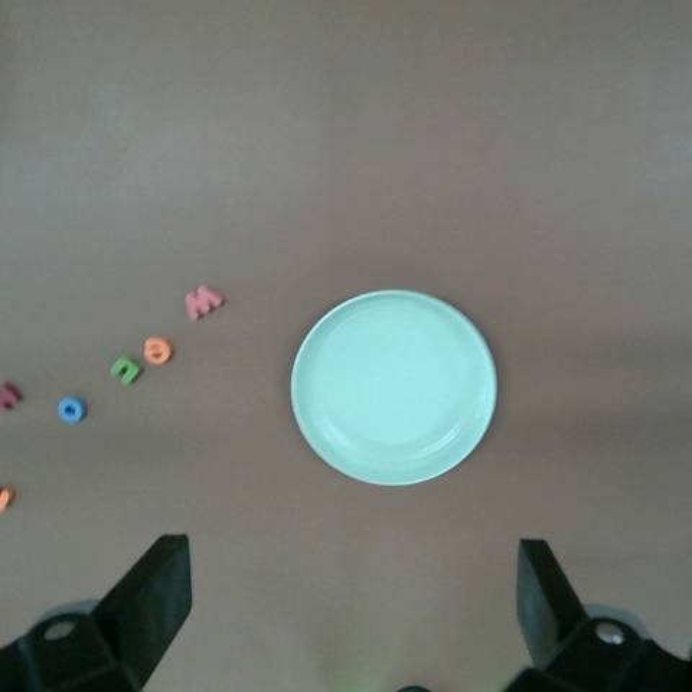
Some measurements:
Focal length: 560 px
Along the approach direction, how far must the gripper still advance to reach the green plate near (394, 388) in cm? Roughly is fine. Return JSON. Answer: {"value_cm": 40}
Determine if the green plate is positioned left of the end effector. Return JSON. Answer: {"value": false}
